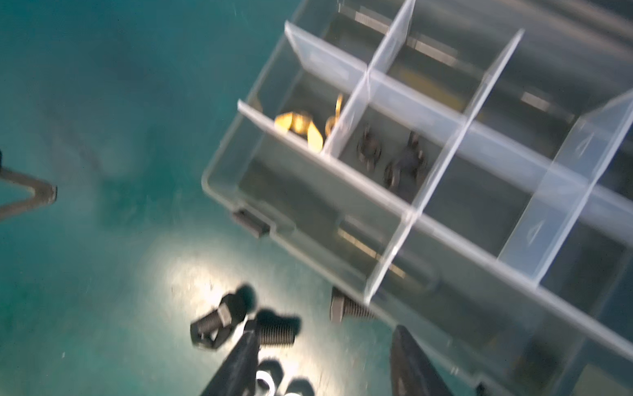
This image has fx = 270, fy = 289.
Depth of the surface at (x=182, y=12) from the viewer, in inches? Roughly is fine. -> Its depth is about 11 in.
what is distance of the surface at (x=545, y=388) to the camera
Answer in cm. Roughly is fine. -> The camera is 20 cm from the surface at (x=545, y=388).
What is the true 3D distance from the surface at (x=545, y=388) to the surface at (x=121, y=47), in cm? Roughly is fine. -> About 48 cm.
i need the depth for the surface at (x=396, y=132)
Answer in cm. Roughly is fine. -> Roughly 23 cm.
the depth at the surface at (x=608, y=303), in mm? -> It's about 197 mm away.
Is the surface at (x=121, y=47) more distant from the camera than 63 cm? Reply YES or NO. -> NO
